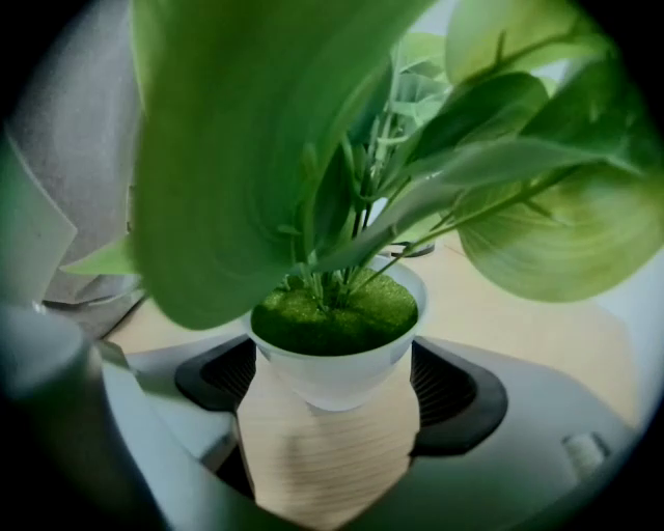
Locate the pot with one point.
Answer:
(337, 374)

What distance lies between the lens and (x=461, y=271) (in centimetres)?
31.8
